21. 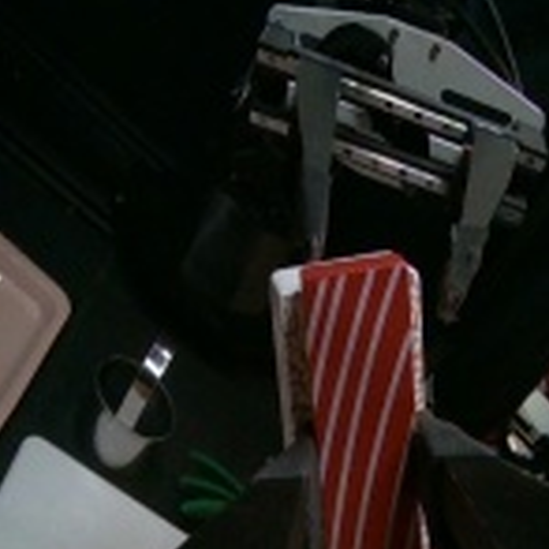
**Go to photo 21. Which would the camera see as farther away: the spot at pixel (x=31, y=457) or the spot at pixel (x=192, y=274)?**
The spot at pixel (x=192, y=274).

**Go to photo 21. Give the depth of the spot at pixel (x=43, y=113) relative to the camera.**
Approximately 61.9 centimeters.

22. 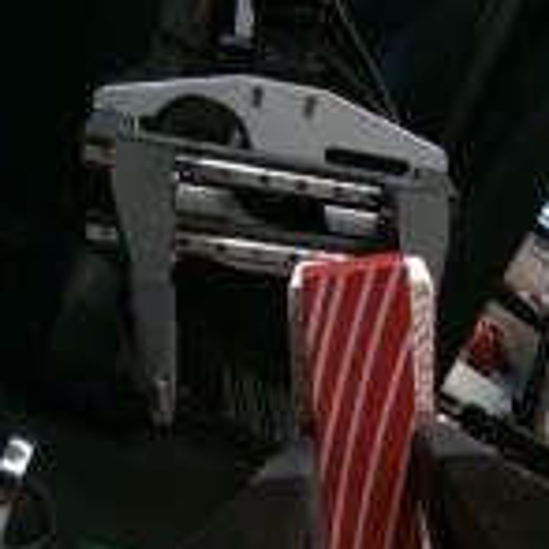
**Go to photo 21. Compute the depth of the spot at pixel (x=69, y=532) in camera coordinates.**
Approximately 33.5 centimeters.

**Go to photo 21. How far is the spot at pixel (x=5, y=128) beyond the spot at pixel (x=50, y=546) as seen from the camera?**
Approximately 24.2 centimeters.

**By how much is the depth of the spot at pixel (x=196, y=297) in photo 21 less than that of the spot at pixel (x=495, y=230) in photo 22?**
18.8 centimeters.

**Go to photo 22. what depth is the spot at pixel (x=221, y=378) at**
Approximately 67.8 centimeters.

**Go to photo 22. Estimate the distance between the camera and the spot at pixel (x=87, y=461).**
Approximately 46.2 centimeters.

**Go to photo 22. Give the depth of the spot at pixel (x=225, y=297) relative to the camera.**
Approximately 73.1 centimeters.

